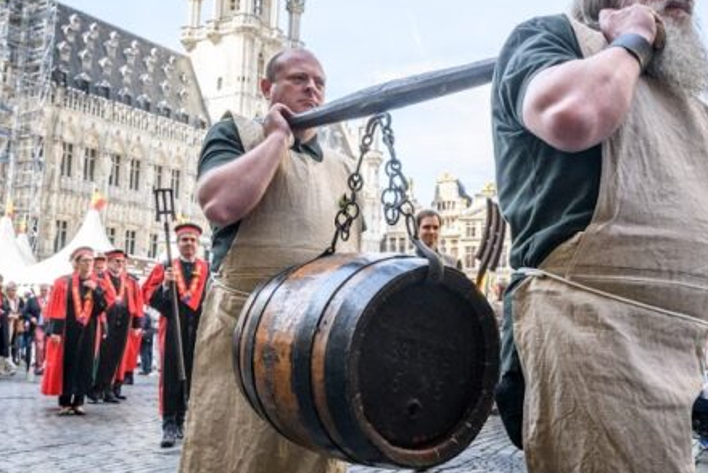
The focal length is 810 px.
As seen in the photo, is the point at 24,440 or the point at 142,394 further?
the point at 142,394

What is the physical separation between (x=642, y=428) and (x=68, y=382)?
10.6 metres

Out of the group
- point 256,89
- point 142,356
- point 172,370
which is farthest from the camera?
point 256,89

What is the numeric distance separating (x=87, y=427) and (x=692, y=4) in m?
9.06

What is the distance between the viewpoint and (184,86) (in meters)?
77.9

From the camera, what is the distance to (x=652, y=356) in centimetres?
156

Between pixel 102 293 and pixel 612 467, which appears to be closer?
pixel 612 467

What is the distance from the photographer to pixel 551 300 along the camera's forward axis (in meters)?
1.62

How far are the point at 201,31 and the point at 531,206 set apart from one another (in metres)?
77.6

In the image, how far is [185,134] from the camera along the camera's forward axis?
71313mm

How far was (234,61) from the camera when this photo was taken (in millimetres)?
71905

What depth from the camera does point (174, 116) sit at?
239 ft

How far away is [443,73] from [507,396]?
0.89 metres

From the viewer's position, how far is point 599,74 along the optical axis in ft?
4.87

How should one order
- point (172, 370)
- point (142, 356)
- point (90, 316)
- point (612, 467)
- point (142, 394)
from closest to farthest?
point (612, 467), point (172, 370), point (90, 316), point (142, 394), point (142, 356)

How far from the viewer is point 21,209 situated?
2207 inches

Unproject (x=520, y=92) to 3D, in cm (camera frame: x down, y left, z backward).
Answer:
(-30, -35, -166)

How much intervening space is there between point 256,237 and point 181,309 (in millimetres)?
6662

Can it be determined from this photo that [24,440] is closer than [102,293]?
Yes

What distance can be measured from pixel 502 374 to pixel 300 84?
55.4 inches

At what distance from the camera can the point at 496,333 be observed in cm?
197

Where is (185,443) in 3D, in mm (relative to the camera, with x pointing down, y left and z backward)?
(691, 549, -2730)

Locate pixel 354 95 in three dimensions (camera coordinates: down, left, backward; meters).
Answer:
(-0.41, -0.01, -2.40)
